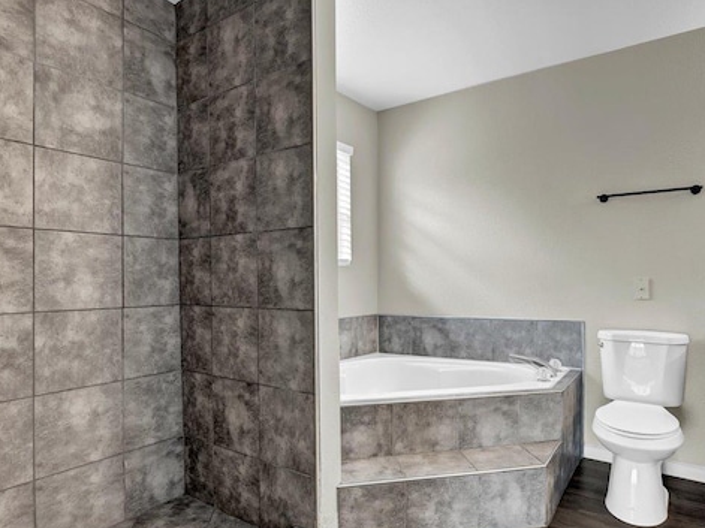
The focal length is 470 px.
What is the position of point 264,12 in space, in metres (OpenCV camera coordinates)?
(-0.36, -1.04, 2.02)

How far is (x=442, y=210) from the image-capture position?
3416mm

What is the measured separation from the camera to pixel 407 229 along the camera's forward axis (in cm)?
359

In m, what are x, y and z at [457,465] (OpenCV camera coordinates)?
(0.48, 0.93, 2.07)

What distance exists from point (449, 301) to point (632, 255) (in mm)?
1230

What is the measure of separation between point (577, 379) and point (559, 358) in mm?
214

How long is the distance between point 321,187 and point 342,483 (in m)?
1.23

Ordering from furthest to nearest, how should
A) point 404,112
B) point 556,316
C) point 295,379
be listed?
1. point 404,112
2. point 556,316
3. point 295,379

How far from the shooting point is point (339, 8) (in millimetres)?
2410

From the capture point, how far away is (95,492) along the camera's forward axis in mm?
2013

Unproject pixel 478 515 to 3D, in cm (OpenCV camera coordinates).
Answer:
(56, 111, 198)

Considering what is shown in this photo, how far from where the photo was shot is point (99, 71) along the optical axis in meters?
2.11

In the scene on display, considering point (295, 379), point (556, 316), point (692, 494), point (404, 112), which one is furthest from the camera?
point (404, 112)

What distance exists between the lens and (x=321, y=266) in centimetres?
185

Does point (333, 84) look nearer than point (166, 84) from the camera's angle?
Yes

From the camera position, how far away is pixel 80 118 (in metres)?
2.04

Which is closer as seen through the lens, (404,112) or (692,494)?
(692,494)

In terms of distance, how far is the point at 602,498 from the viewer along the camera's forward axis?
222 cm

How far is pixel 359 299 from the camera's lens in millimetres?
3553

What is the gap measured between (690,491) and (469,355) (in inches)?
57.2

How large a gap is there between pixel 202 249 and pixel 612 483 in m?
2.26

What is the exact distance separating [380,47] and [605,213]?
167cm
